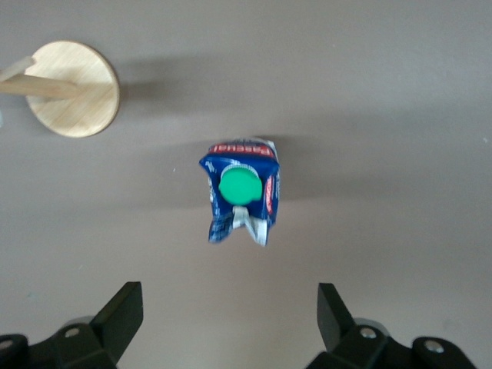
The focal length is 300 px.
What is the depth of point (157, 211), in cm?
45.6
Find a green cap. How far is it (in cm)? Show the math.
Pixel: (240, 186)
Opposite edges: (220, 193), (259, 178)
Size in the image = √((259 − 220)² + (193 − 178)²) = 42 px
Real size ≈ 3.5 cm
Distance = focal length × real size / size in the image = 300 × 3.5 / 42 = 25.0 cm
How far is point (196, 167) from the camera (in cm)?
43.8
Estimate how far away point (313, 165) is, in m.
0.434
